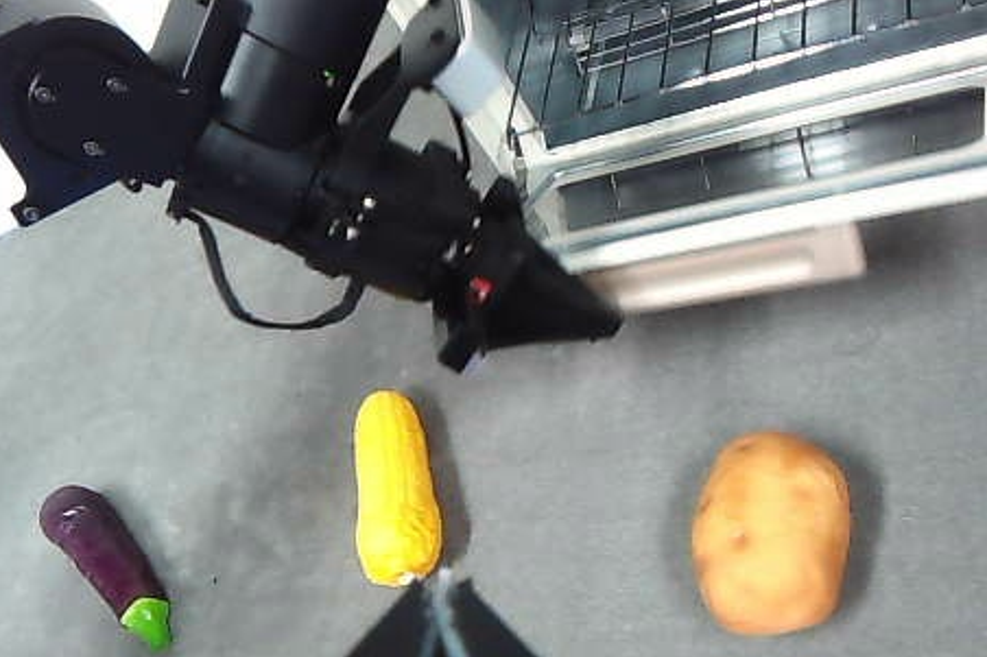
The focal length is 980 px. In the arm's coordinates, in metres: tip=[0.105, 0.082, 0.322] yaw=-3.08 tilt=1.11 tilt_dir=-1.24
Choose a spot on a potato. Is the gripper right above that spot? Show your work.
Potato: at (771, 524)
Spot straight below the gripper: below the image
Gap right in the image ≈ 0.014 m
Gap up in the image ≈ 0.149 m
Image right, in the arm's axes = (cos(yaw), sin(yaw)) = (cos(-3.08), sin(-3.08)) = (-0.998, -0.062)
Image up, in the arm's axes = (-sin(yaw), cos(yaw)) = (0.062, -0.998)
Move = gap right × image right + gap up × image up = 0.014 × (-0.998, -0.062) + 0.149 × (0.062, -0.998) = (-0.005, -0.150) m
Goal = tip + move = (0.105, 0.082) + (-0.005, -0.150) = (0.100, -0.068) m
Length of the move = √((-0.005)² + (-0.150)²) = 0.150 m
Lined up (within 0.02 m)? 0.150 ≥ 0.02, so no
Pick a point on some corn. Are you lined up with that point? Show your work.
Corn: at (398, 514)
Spot straight below the gripper: below the image
Gap right in the image ≈ -0.170 m
Gap up in the image ≈ 0.217 m
Image right, in the arm's axes = (cos(yaw), sin(yaw)) = (cos(-3.08), sin(-3.08)) = (-0.998, -0.062)
Image up, in the arm's axes = (-sin(yaw), cos(yaw)) = (0.062, -0.998)
Move = gap right × image right + gap up × image up = -0.170 × (-0.998, -0.062) + 0.217 × (0.062, -0.998) = (0.183, -0.206) m
Goal = tip + move = (0.105, 0.082) + (0.183, -0.206) = (0.288, -0.124) m
Length of the move = √(0.183² + (-0.206)²) = 0.276 m
Lined up (within 0.02 m)? 0.276 ≥ 0.02, so no
